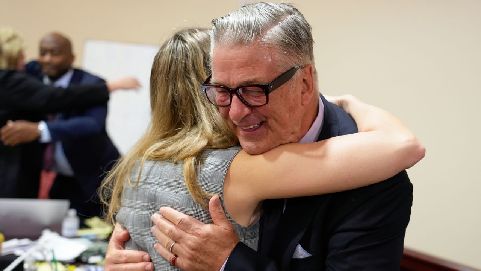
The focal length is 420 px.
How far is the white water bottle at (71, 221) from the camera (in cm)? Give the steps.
Edge pixels: (73, 208), (67, 237)
Real size ≈ 15.9 cm
Size in the image = sqrt((73 - 67)^2 + (237 - 208)^2) = 30 px
Distance = focal length * real size / size in the image = 420 * 15.9 / 30 = 222.6 cm
